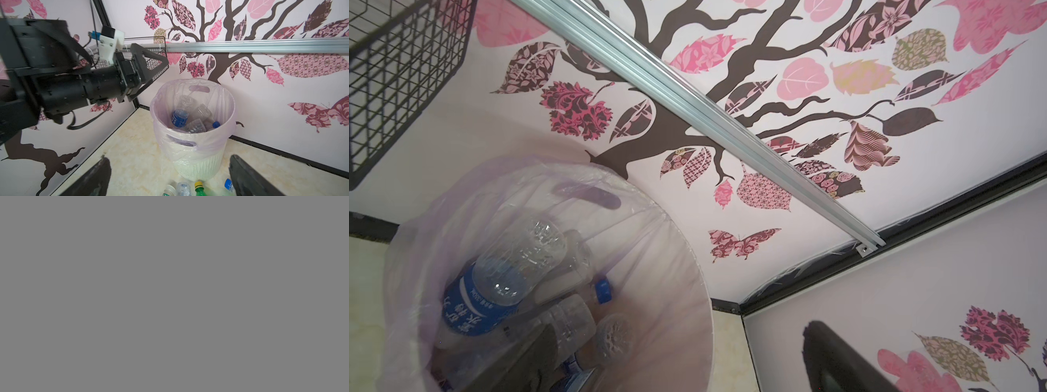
horizontal and vertical TCP correction for the bin at <676, 376> (centimeters; use signs: + is right and up): [0, -20]
the bin at <676, 376> distance from viewpoint (centimeters): 28
